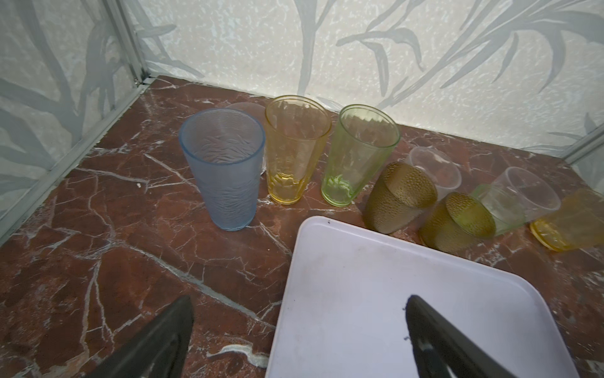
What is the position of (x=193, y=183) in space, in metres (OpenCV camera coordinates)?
(-0.171, -0.006, 0.339)

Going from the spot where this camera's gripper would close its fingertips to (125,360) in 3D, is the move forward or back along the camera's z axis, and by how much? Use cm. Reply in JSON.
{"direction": "back", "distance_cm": 3.3}

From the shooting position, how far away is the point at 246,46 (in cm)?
47.6

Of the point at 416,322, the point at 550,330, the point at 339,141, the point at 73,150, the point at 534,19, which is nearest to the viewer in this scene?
the point at 416,322

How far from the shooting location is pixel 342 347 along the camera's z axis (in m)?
0.246

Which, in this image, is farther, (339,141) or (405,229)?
(405,229)

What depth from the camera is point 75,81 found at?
15.08 inches

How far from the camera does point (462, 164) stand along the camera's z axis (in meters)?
0.503

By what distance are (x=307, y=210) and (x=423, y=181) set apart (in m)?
0.177

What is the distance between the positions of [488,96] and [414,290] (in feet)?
1.725

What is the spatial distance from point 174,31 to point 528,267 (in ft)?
2.663

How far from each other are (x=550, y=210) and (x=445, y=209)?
183 mm

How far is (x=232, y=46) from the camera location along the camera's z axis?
1.567ft

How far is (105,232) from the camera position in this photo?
0.897 ft

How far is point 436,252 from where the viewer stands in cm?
33.3

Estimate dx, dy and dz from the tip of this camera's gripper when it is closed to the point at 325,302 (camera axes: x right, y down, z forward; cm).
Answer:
(3.2, 8.6, 17.5)

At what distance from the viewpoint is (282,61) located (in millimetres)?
496

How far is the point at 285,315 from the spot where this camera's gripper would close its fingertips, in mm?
183

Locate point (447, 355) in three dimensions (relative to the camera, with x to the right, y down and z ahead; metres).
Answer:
(0.048, 0.051, 0.069)

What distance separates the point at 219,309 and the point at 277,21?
49.8 centimetres

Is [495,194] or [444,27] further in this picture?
[444,27]

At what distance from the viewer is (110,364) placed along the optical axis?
0.061m

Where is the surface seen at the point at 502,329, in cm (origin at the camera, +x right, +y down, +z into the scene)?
(27.9, 18.4, 29.2)

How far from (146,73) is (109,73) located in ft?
0.252

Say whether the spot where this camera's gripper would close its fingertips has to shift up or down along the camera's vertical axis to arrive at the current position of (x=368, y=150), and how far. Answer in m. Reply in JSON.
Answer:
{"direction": "up", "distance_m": 0.092}

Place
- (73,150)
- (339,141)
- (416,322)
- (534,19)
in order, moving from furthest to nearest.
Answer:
1. (534,19)
2. (73,150)
3. (339,141)
4. (416,322)

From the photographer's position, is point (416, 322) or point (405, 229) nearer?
point (416, 322)
